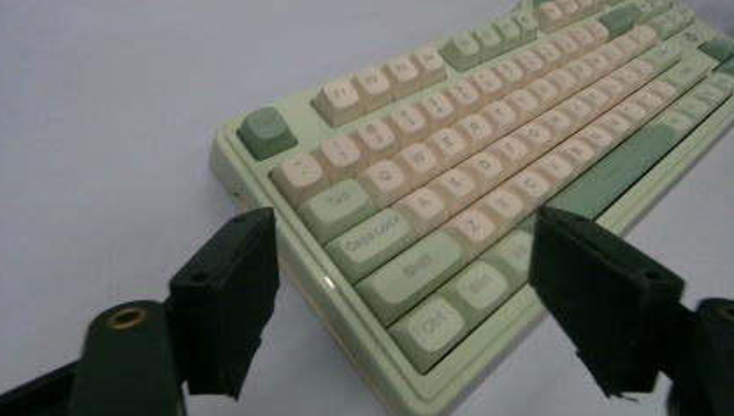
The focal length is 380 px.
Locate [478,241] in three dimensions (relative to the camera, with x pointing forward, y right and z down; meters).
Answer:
(0.144, 0.042, 0.013)

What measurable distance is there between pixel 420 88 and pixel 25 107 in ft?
0.678

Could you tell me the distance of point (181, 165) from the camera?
187 mm

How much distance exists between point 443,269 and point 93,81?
0.220 meters

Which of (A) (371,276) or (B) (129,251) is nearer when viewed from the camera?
(A) (371,276)

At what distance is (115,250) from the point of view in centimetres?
15.7

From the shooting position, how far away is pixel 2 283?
14.4 centimetres

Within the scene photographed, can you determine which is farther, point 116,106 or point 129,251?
point 116,106

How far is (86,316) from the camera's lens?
0.460ft

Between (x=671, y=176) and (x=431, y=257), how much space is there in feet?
0.476

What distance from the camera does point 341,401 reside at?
5.25 inches

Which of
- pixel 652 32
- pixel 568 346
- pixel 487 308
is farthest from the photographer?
pixel 652 32

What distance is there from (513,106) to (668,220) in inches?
4.08

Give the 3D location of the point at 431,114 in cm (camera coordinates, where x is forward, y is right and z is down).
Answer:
(17.8, 3.0, -4.3)

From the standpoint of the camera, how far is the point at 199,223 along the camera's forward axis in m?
0.169

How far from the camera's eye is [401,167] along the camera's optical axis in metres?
0.164

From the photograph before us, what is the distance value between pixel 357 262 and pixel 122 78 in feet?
0.620

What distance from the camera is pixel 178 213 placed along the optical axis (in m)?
0.171

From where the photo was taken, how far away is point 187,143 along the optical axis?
0.642 feet

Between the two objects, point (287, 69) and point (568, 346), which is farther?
point (287, 69)

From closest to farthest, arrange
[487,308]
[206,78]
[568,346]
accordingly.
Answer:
[487,308] → [568,346] → [206,78]

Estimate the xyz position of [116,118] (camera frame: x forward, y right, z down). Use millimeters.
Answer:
(200, -133, -48)

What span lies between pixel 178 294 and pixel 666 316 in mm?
85
